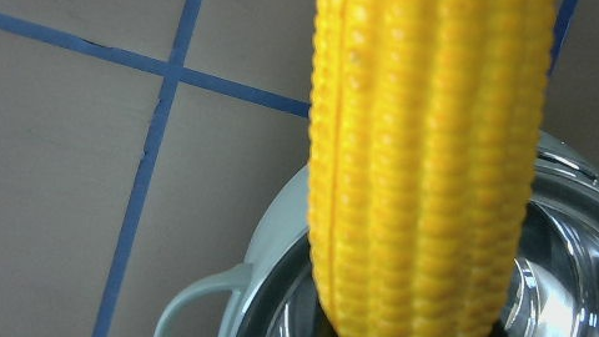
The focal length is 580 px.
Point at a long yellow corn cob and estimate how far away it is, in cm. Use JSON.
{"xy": [434, 20], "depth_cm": 10.3}
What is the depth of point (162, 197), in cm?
39.2
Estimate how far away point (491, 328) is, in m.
0.128
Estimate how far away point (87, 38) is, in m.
0.376
